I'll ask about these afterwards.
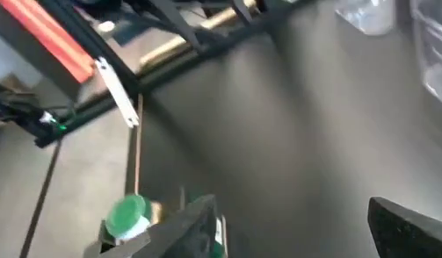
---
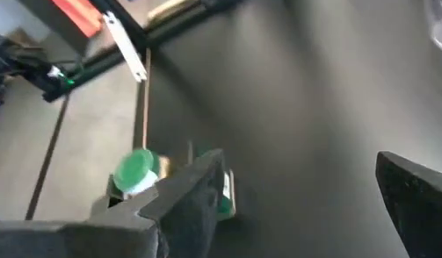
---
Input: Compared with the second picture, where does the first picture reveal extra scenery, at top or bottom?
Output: top
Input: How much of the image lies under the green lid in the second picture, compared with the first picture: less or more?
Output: more
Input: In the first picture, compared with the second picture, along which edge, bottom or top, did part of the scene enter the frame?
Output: top
